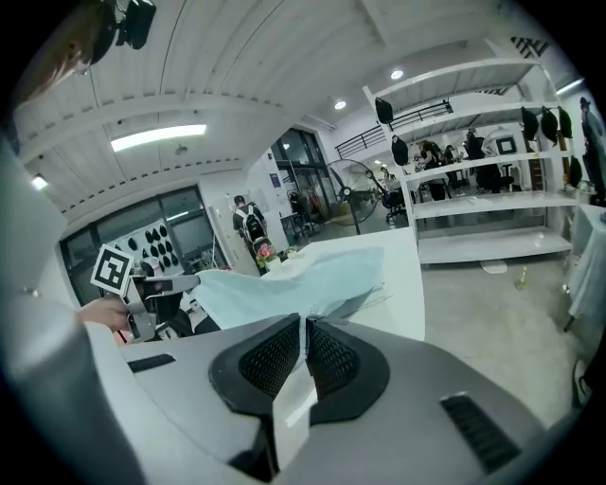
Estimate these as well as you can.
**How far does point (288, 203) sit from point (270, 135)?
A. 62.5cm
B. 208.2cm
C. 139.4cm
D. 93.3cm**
B

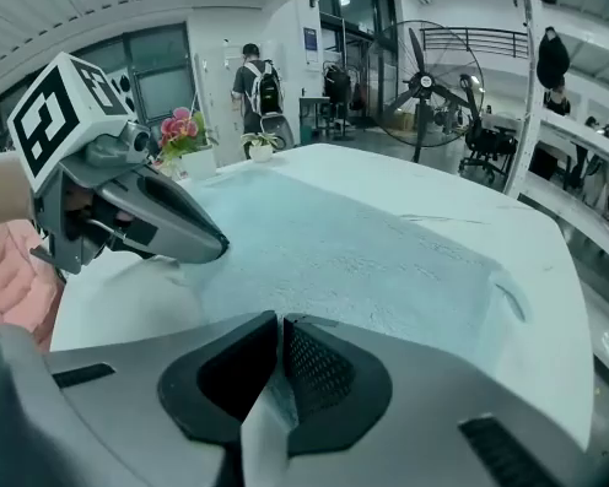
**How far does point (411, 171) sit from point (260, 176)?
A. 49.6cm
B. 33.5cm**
B

